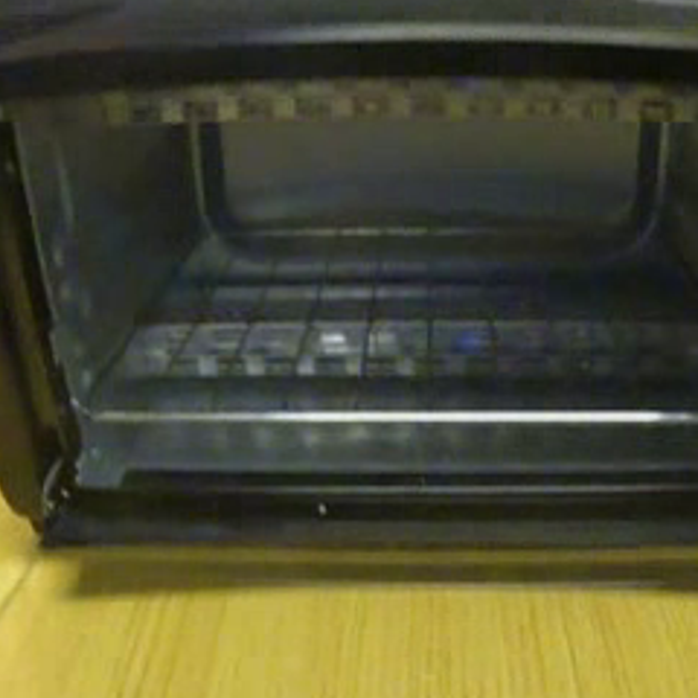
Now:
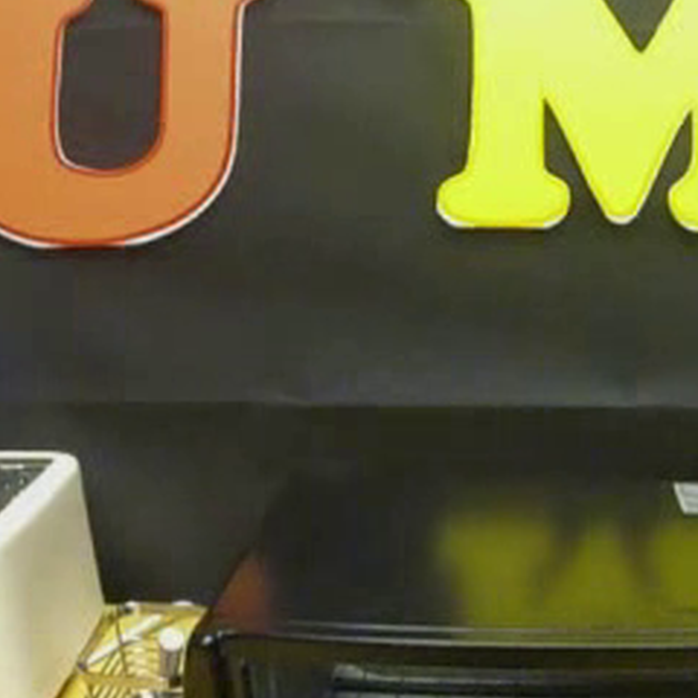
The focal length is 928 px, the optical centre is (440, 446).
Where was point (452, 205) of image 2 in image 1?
out of view
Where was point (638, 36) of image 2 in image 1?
out of view
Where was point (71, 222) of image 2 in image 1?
out of view
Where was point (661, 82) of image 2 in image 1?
out of view
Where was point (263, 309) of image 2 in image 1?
out of view
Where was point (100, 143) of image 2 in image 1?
out of view
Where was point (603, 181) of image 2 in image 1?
out of view
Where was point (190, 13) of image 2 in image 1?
out of view
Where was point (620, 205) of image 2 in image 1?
out of view
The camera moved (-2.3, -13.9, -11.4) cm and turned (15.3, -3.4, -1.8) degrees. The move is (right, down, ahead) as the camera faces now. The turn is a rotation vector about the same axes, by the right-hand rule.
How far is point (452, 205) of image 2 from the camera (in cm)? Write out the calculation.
Match in image 1: out of view, so can't triangulate
Depth ≈ 70.2 cm
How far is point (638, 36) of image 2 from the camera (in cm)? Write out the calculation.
Match in image 1: out of view, so can't triangulate
Depth ≈ 67.7 cm
